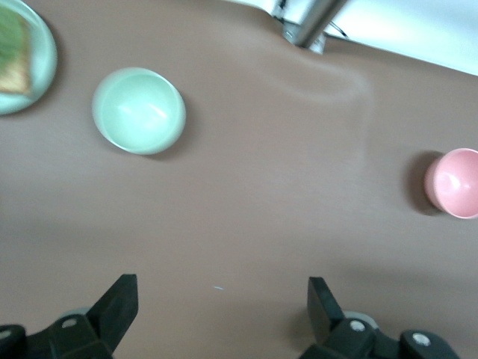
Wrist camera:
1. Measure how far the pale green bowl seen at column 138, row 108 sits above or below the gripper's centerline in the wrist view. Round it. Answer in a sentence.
In the eye-in-hand camera, the up/down gap between the gripper's aim and the pale green bowl is 16 cm up.
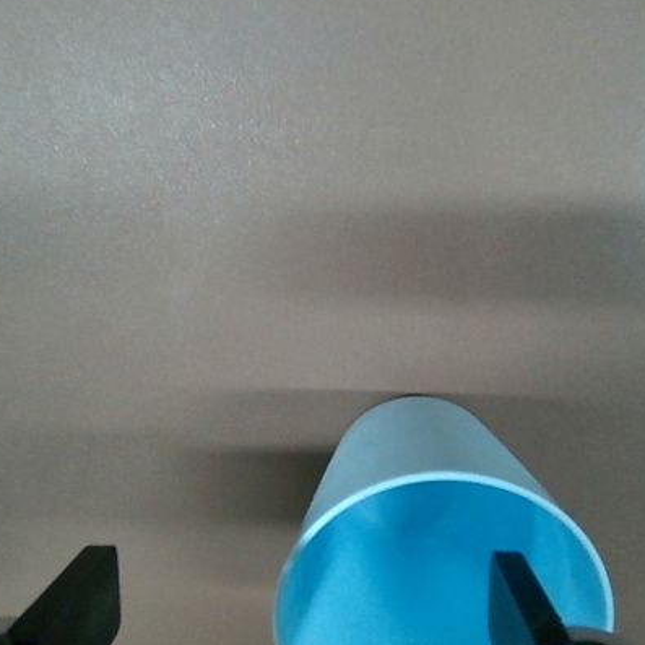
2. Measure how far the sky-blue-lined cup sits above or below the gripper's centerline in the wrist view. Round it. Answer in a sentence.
In the eye-in-hand camera, the up/down gap between the gripper's aim and the sky-blue-lined cup is 2 cm down.
